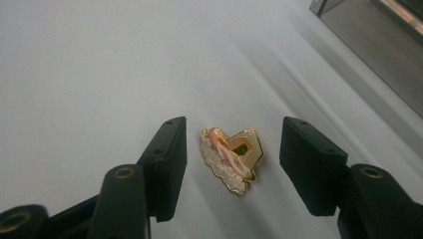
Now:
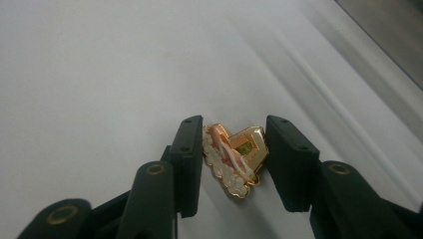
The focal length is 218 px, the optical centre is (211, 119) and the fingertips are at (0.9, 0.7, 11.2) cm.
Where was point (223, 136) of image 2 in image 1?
[221, 139]
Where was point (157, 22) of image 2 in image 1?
[164, 38]
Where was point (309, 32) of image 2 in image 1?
[300, 45]
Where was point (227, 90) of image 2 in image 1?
[225, 97]
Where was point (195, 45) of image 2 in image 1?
[197, 57]
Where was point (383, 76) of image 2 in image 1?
[369, 83]
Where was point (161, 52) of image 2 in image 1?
[167, 64]
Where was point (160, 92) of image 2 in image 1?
[165, 99]
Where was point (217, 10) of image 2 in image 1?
[218, 27]
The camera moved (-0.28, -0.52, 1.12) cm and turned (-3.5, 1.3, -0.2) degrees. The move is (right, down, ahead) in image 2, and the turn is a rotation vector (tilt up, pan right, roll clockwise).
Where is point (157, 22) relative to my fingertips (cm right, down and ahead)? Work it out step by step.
In image 1: (164, 38)
Lens distortion: small
Without the rotation = (164, 38) rotated by (3.5, -1.3, 0.2) degrees = (158, 22)
Shift in x = 158 - 157 = 1 px, too small to triangulate
Estimated depth ≈ 13.1 cm
Right of the camera = (x - centre x) * depth / focal length = (157 - 211) * 13.1 / 218 = -3.2 cm
Down from the camera = (y - centre y) * depth / focal length = (22 - 119) * 13.1 / 218 = -5.8 cm
Offset = (right, down, depth) - fingertips = (-3.2, -5.8, 13.1) - (0.9, 0.7, 11.2) = (-4.1, -6.5, 1.9) cm
Would closing now pinch that exact spot? no
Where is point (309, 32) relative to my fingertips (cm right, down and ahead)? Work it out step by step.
In image 1: (300, 45)
Lens distortion: small
Without the rotation = (300, 45) rotated by (3.5, -1.3, 0.2) degrees = (297, 31)
Shift in x = 297 - 309 = -12 px
Pixels from centre = 297 - 211 = 86 px
Depth = (focal length * move right - pixels from centre * move ahead) / shift = (218 * (-0.28) - 86 * 1.12) / (-12) = (-61.04 - 96.32) / (-12) = -157.36 / (-12) = 13.1 cm
Right of the camera = (x - centre x) * depth / focal length = (309 - 211) * 13.1 / 218 = 5.9 cm
Down from the camera = (y - centre y) * depth / focal length = (32 - 119) * 13.1 / 218 = -5.2 cm
Offset = (right, down, depth) - fingertips = (5.9, -5.2, 13.1) - (0.9, 0.7, 11.2) = (5.0, -5.9, 1.9) cm
Would closing now pinch that exact spot? no
